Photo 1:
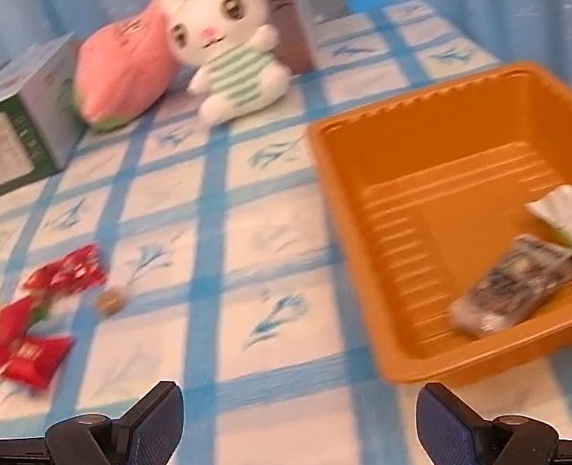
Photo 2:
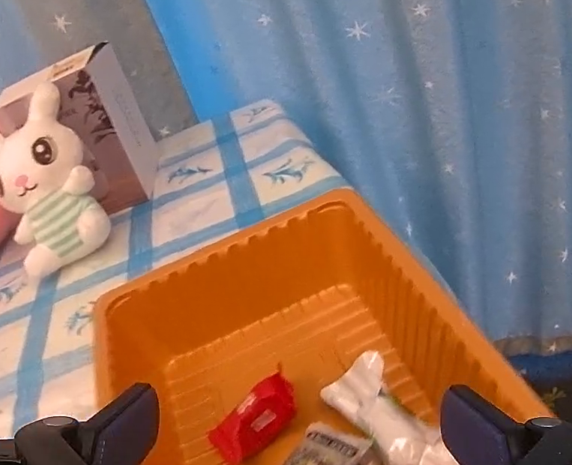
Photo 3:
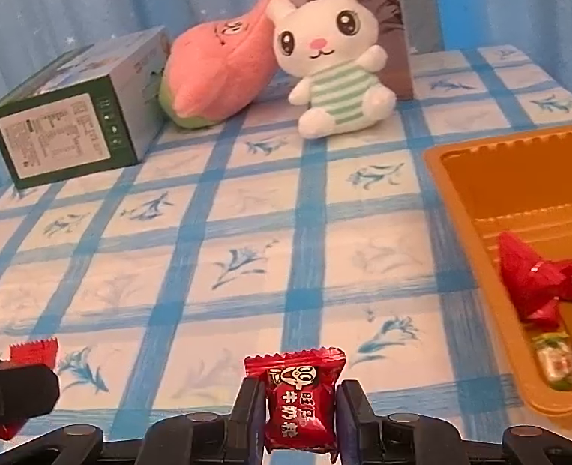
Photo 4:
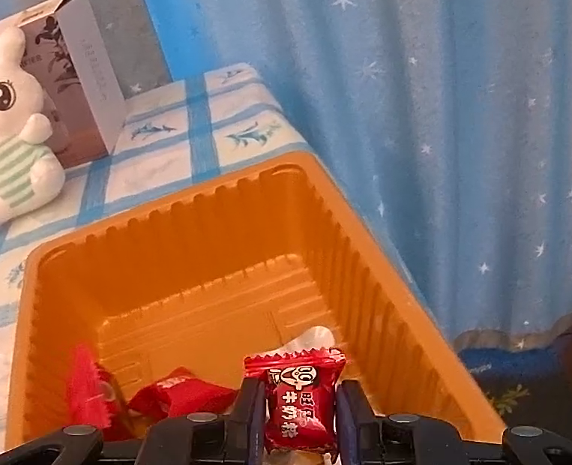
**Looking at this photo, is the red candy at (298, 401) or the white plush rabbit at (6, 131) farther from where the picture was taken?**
the white plush rabbit

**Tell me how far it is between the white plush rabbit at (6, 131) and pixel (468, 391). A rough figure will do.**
around 51 cm

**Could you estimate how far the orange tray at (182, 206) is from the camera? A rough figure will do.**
around 40 cm

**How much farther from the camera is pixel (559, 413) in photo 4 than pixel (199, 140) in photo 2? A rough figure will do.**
26 cm

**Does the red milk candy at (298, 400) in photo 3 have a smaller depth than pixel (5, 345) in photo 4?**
yes

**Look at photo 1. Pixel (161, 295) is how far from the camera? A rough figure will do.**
around 47 cm

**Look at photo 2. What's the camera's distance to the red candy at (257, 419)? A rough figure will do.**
around 33 cm

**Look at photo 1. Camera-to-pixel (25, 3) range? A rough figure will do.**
around 95 cm

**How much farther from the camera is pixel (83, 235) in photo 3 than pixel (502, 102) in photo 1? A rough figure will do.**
14 cm

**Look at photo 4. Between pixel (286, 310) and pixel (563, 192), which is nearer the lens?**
pixel (286, 310)

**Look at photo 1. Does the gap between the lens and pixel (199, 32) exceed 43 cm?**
yes

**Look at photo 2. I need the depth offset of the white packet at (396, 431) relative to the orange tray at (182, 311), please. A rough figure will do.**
around -13 cm

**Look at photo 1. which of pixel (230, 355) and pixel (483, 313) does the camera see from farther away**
pixel (230, 355)

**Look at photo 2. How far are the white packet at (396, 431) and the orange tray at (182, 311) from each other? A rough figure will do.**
around 20 cm

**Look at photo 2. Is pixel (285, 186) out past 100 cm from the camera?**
no

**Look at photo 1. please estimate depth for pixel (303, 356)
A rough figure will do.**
around 38 cm

